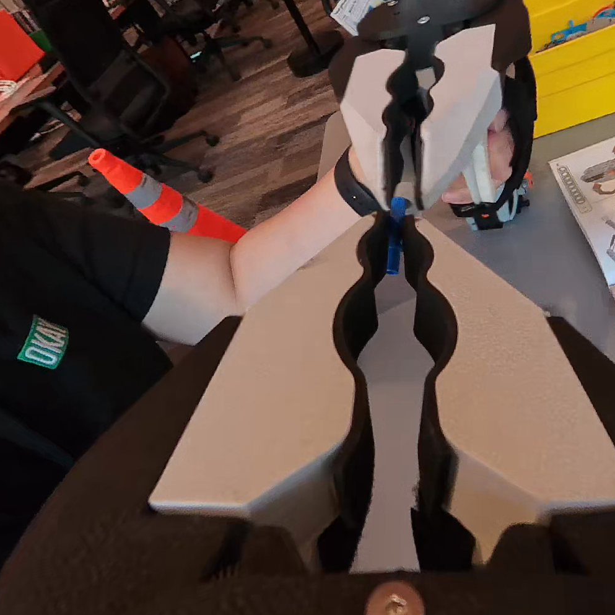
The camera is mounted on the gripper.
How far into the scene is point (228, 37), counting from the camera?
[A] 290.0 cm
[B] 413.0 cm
B
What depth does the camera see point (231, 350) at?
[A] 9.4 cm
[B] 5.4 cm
A
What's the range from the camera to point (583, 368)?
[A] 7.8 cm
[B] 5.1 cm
A
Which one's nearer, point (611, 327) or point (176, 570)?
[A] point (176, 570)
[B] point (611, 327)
A
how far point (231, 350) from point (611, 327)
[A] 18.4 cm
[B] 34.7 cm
B
